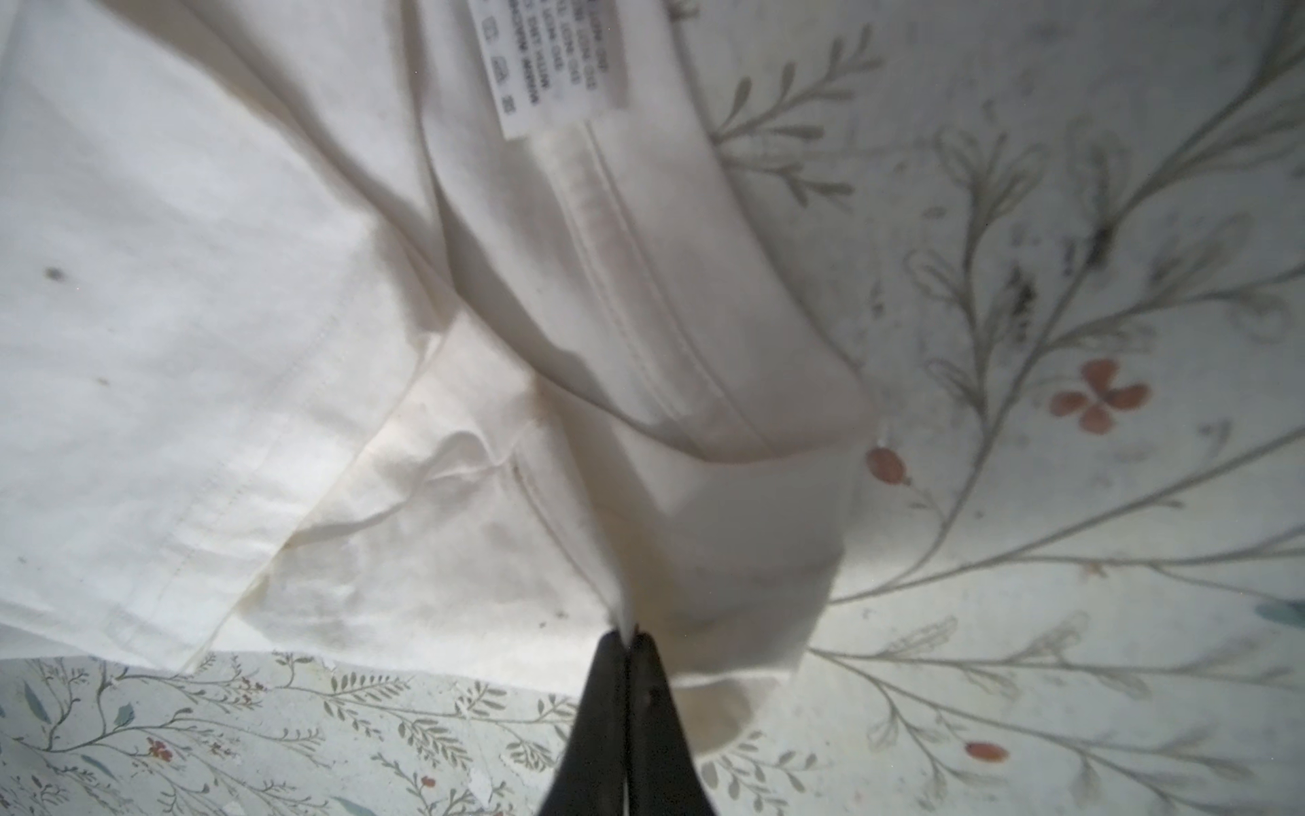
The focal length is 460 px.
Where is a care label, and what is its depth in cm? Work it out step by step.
Location: (551, 63)
Endpoints: (486, 71), (611, 38)
Size in pixels = √((611 - 486)² + (71 - 38)²) = 129 px
Actual size ≈ 2.1 cm
Distance = focal length × actual size / size in pixels = 460 × 2.1 / 129 = 7.5 cm
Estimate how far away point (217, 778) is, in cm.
21.3
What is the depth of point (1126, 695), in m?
0.091
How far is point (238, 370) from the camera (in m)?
0.097
